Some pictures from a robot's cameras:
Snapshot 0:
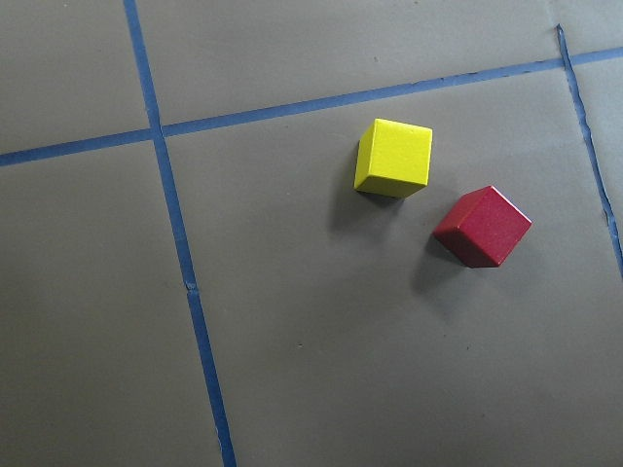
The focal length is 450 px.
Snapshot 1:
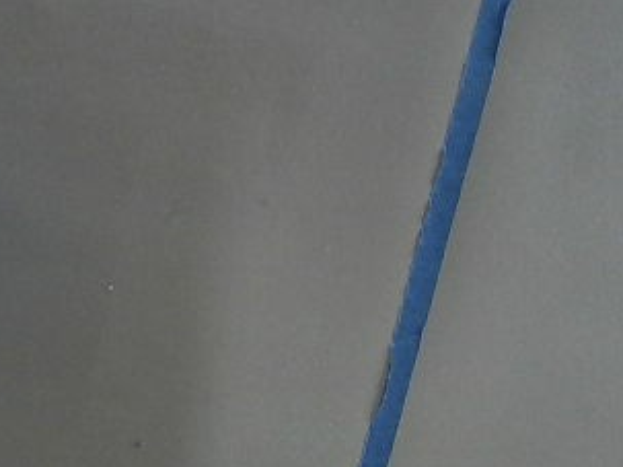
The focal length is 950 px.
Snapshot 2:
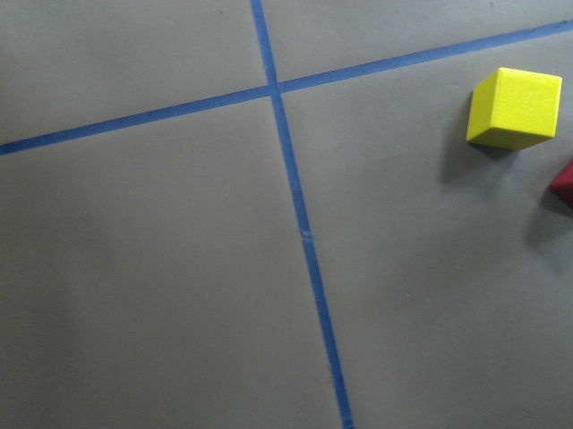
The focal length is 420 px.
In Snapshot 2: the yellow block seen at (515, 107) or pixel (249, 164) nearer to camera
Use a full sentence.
Weighing the yellow block seen at (515, 107) against pixel (249, 164) for camera distance, the nearer is the yellow block seen at (515, 107).
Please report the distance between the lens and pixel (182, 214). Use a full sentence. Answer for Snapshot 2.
Pixel (182, 214) sits 37.4 cm from the camera.
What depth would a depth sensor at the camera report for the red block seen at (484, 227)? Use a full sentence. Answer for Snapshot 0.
The range from the camera to the red block seen at (484, 227) is 36.6 cm.
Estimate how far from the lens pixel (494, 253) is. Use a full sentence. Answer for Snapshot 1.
The distance from the camera to pixel (494, 253) is 33.7 cm.
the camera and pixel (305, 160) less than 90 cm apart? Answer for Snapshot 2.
Yes
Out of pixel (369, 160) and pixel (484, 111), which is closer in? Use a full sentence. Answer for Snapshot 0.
Between pixel (484, 111) and pixel (369, 160), the nearer to the camera turns out to be pixel (369, 160).
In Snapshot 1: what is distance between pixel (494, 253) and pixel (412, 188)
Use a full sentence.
Going straight from pixel (494, 253) to pixel (412, 188) covers 3.7 cm.
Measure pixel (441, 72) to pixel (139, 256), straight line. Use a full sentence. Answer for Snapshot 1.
The real-world distance between pixel (441, 72) and pixel (139, 256) is approximately 12.5 cm.
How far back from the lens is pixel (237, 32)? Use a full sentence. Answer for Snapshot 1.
Pixel (237, 32) is at a depth of 33.1 cm.
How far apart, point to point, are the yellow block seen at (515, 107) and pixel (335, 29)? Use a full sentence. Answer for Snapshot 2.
The straight-line distance between the yellow block seen at (515, 107) and pixel (335, 29) is 16.5 cm.
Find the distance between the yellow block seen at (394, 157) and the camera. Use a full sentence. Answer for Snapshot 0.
The camera is separated from the yellow block seen at (394, 157) by 36.1 cm.
